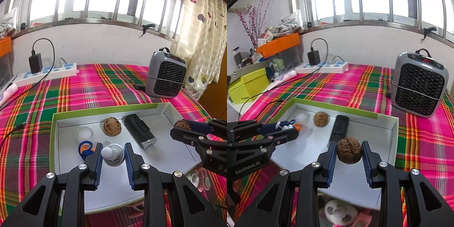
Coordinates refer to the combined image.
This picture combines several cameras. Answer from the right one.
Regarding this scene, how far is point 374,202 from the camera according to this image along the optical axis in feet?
0.342

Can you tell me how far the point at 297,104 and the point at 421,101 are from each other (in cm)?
28.4

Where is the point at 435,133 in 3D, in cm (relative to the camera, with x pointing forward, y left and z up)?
(16.2, -20.6, -4.2)

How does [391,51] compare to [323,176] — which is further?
[391,51]

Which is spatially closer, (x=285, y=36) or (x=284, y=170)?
(x=284, y=170)

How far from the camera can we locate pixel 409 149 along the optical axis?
0.154 metres

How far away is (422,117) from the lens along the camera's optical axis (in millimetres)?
191

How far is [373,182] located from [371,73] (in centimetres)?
38.2

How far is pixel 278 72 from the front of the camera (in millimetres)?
508

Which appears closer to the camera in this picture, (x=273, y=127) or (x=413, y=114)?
(x=273, y=127)

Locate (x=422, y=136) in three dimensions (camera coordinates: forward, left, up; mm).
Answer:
(164, -162, -45)

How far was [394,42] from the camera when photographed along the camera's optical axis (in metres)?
0.369

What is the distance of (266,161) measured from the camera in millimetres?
87

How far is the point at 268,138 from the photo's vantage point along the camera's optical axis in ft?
0.368

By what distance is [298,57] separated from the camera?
56.8 cm

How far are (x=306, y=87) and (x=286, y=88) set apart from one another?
0.097m

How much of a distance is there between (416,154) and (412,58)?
0.171 m
